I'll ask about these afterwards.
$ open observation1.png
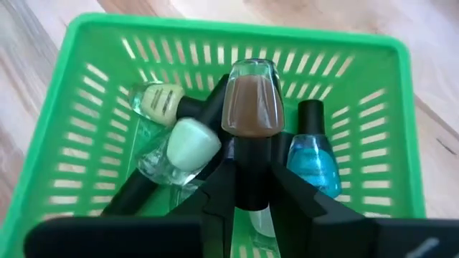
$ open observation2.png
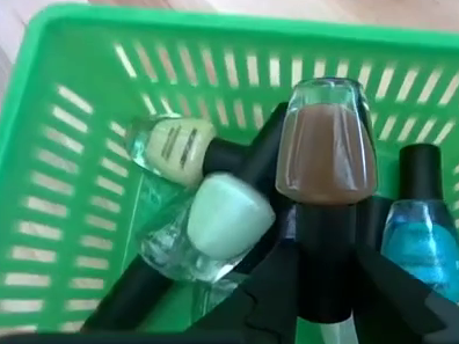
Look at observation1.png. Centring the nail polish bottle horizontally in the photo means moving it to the left.
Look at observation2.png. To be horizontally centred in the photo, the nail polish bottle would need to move left.
